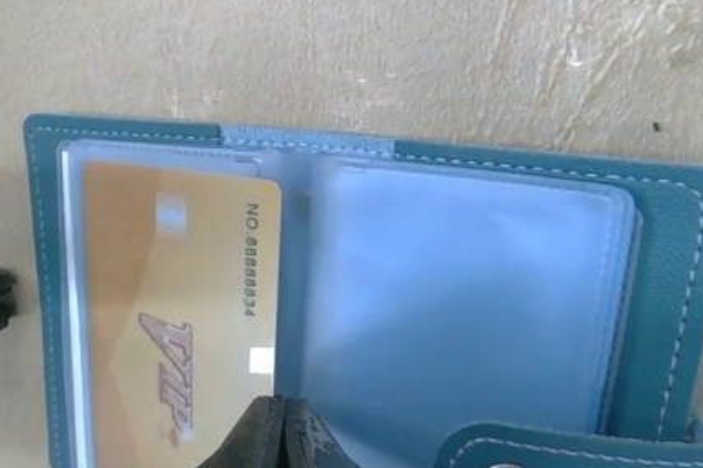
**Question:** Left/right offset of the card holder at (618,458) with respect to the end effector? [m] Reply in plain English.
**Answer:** Just about 0.051m right.

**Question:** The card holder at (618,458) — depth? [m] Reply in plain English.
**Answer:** Its depth is about 0.107m.

